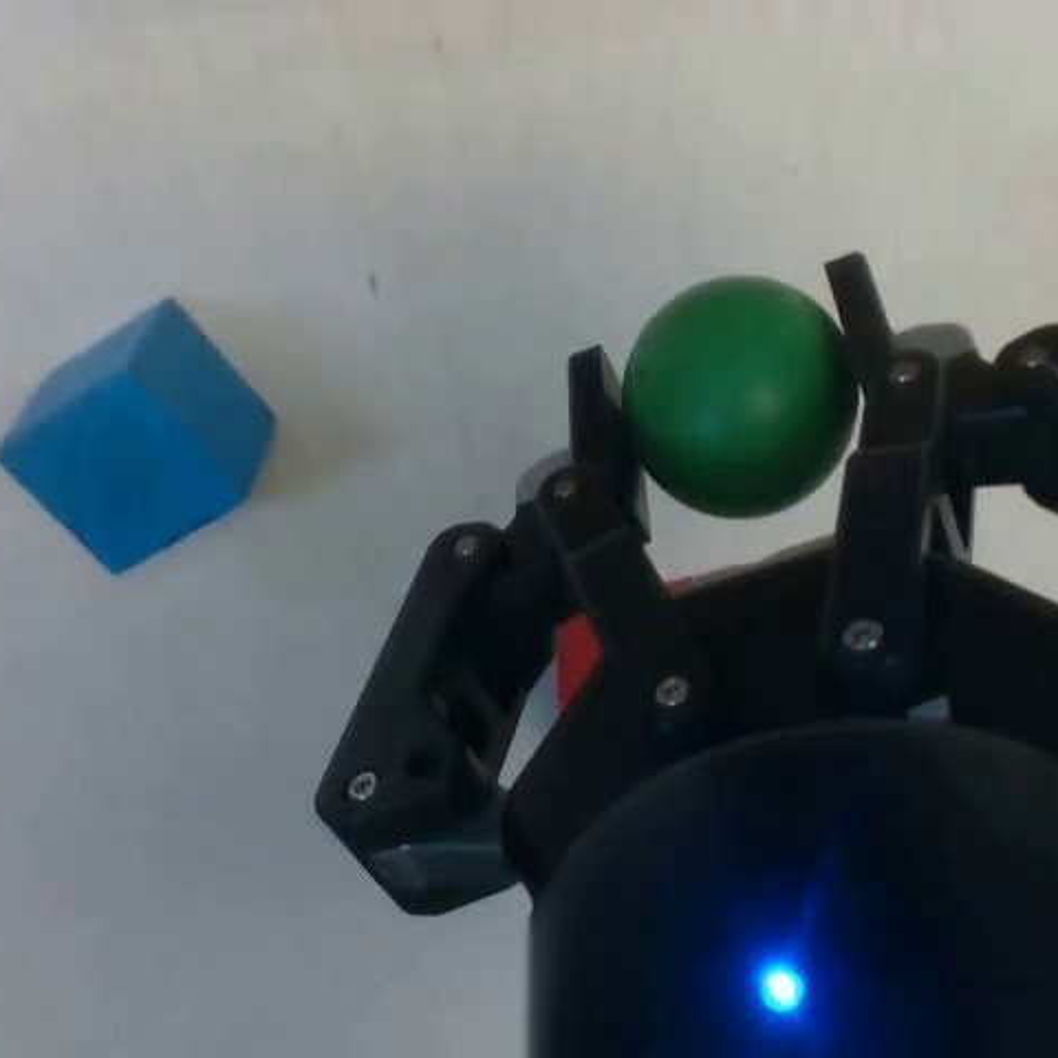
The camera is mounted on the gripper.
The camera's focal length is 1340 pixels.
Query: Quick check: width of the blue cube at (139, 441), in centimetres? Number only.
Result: 6.7
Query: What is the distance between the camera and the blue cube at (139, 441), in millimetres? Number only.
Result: 365
